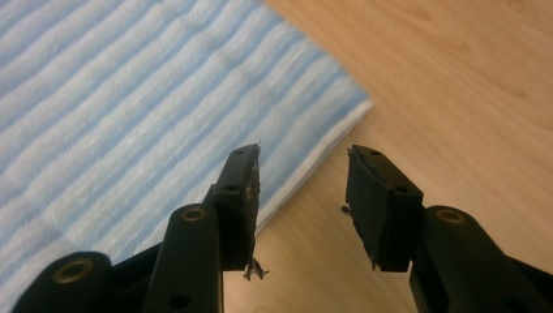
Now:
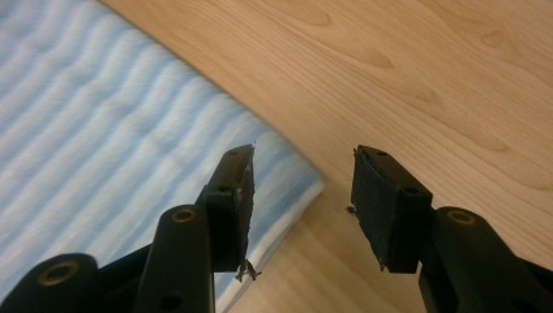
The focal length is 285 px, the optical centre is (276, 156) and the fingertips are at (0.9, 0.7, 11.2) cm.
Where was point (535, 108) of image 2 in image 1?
[549, 64]
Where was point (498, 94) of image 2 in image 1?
[520, 50]
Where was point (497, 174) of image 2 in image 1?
[515, 114]
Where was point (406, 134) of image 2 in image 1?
[440, 75]
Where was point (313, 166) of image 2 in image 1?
[365, 85]
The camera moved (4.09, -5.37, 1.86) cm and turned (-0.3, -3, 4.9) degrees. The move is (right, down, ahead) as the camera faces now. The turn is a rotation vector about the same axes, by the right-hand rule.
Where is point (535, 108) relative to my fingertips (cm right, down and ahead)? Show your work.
Match in image 1: (549, 64)
Lens distortion: small
Corrected for the turn = (549, 64) rotated by (0.3, 3, -4.9) degrees = (570, 32)
Disparity in y = 32 − 108 = -76 px
Pixels from centre = 32 − 156 = -124 px
Depth = (focal length × move down − pixels from centre × move ahead) / disparity = (285 × (-5.37) − (-124) × 1.86) / (-76) = (-1530.45 − (-230.64)) / (-76) = -1299.81 / (-76) = 17.1 cm
Right of the camera ≈ 15.7 cm
Down from the camera ≈ -2.9 cm
Offset = (right, down, depth) − fingertips = (15.7, -2.9, 17.1) − (0.9, 0.7, 11.2) = (14.8, -3.6, 5.9) cm
Between the fingers? no
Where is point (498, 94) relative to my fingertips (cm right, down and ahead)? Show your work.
Match in image 1: (520, 50)
Lens distortion: small
Corrected for the turn = (520, 50) rotated by (0.3, 3, -4.9) degrees = (537, 21)
Disparity in y = 21 − 94 = -73 px
Pixels from centre = 21 − 156 = -135 px
Depth = (focal length × move down − pixels from centre × move ahead) / disparity = (285 × (-5.37) − (-135) × 1.86) / (-73) = (-1530.45 − (-251.1)) / (-73) = -1279.35 / (-73) = 17.5 cm
Right of the camera ≈ 13.9 cm
Down from the camera ≈ -3.8 cm
Offset = (right, down, depth) − fingertips = (13.9, -3.8, 17.5) − (0.9, 0.7, 11.2) = (13.0, -4.5, 6.3) cm
Between the fingers? no
